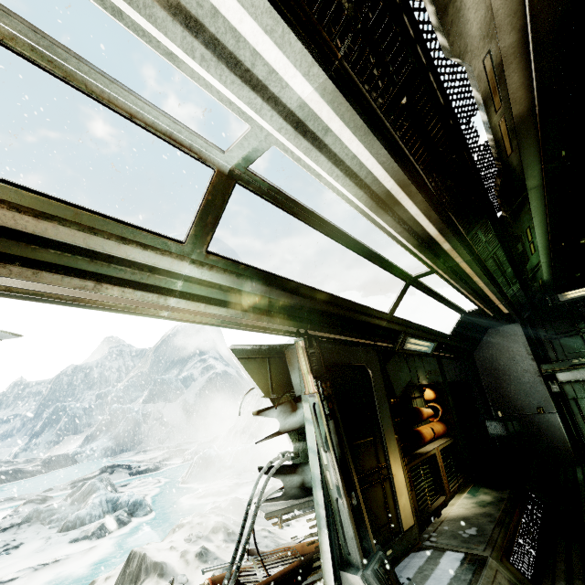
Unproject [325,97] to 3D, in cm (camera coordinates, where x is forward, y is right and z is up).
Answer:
(176, 20, 118)

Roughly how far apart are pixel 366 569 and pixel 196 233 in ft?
11.4

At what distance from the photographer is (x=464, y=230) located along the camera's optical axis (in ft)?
11.9

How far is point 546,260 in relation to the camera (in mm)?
6457

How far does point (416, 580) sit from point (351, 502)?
121 centimetres

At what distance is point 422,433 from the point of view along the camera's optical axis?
214 inches

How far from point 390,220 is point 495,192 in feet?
5.28

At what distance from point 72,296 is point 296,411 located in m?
2.75

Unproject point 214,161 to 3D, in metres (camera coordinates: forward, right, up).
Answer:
(2.09, -0.56, 0.94)

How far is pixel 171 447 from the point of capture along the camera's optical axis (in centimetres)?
3259

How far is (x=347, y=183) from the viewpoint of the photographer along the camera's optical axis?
97.8 inches

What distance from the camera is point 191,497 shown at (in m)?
12.2

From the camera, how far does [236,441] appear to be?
23719 mm

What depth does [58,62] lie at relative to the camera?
1.44 metres

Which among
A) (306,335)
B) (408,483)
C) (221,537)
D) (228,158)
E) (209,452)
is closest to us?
(228,158)

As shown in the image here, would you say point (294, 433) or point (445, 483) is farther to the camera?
point (445, 483)

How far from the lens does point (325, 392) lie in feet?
10.7

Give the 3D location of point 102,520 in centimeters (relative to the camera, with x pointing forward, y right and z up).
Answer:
(962, -624, -750)

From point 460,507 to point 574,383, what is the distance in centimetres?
623

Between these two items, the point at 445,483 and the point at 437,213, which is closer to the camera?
the point at 437,213

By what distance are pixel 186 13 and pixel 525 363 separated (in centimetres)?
1147

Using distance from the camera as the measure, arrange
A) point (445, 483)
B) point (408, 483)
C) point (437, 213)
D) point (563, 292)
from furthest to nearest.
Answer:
point (563, 292) > point (445, 483) > point (408, 483) > point (437, 213)

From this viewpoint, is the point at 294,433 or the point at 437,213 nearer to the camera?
the point at 437,213
